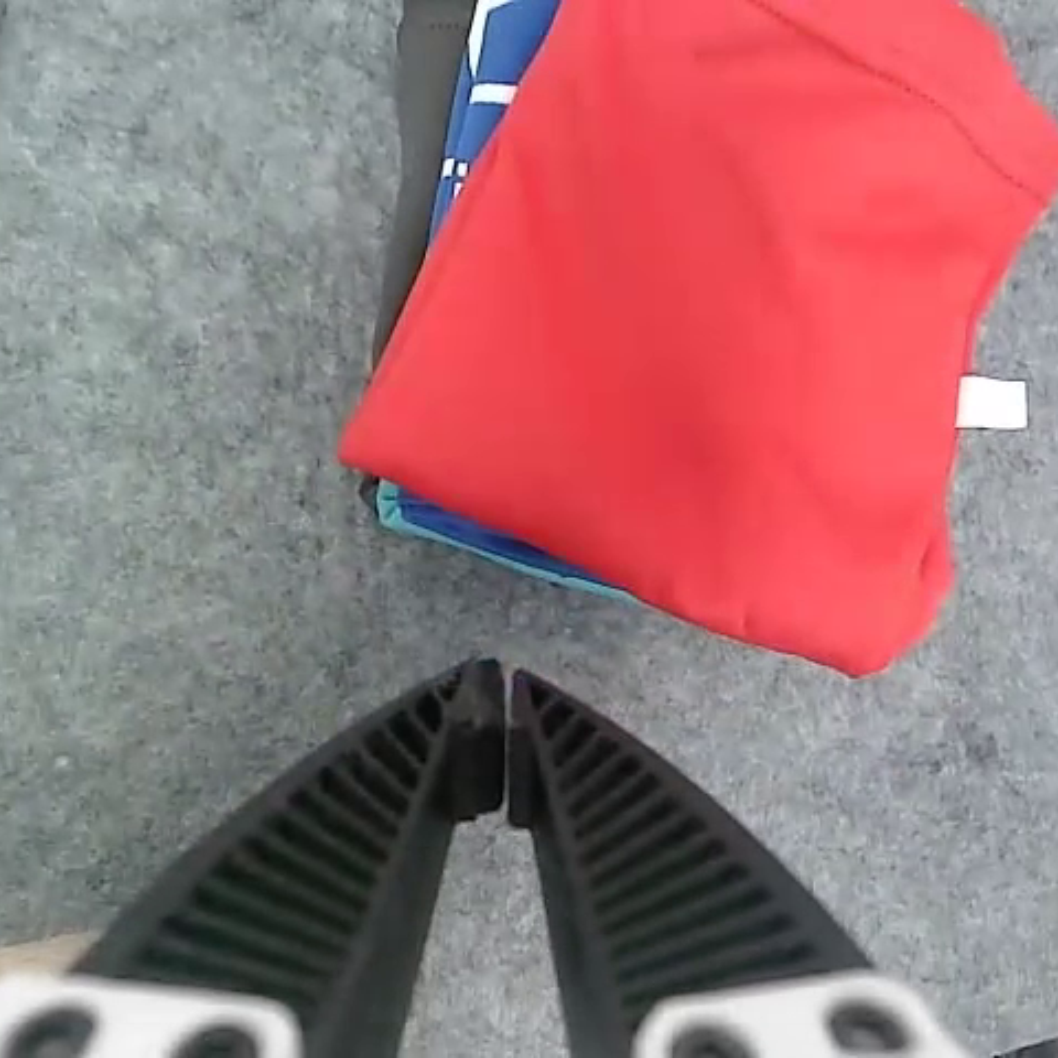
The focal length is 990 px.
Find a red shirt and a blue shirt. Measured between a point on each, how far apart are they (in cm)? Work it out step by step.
Red shirt: pixel (726, 333), depth ≈ 24.3 cm
Blue shirt: pixel (488, 122), depth ≈ 25.5 cm
Offset in the image plane ≈ 8.2 cm
Depth offset = 25.5 - 24.3 = 1.2 cm
Distance = √(offset in the image plane² + depth offset²) = √(8.2² + 1.2²) = 8.3 cm
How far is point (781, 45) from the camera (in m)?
0.25
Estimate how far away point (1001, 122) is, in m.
0.25
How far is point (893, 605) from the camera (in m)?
0.24
